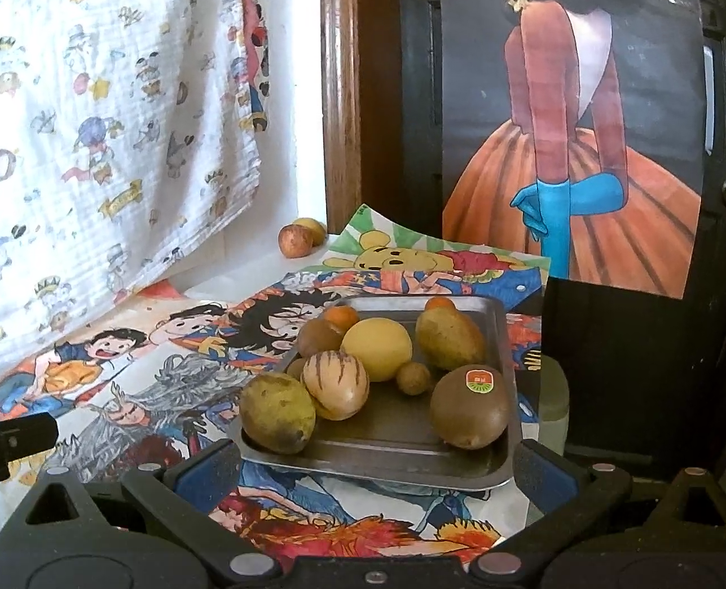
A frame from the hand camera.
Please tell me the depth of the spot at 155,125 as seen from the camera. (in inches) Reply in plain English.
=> From where the picture was taken, the spot at 155,125 is about 18.7 inches away.
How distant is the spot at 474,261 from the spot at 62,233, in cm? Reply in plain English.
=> The spot at 62,233 and the spot at 474,261 sit about 60.4 centimetres from each other.
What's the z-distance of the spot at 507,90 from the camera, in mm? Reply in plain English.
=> The spot at 507,90 sits 798 millimetres from the camera.
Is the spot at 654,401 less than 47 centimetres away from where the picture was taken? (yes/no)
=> No.
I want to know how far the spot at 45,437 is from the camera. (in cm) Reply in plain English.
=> From the lens, the spot at 45,437 is about 15.9 centimetres away.
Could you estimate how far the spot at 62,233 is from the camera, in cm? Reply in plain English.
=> The camera sees the spot at 62,233 at a depth of 38.8 centimetres.
